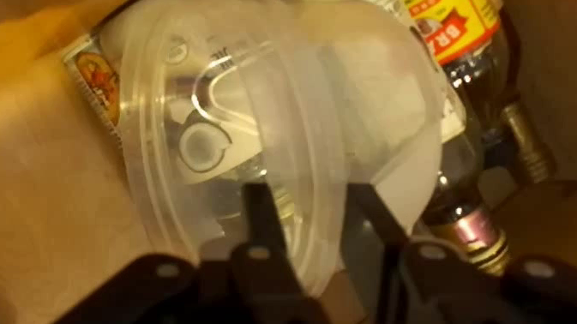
depth of point [342, 87] (m):
0.165
point [17, 250] z distance from camera (m):
0.388
point [385, 273] or point [253, 305] in front:
point [253, 305]
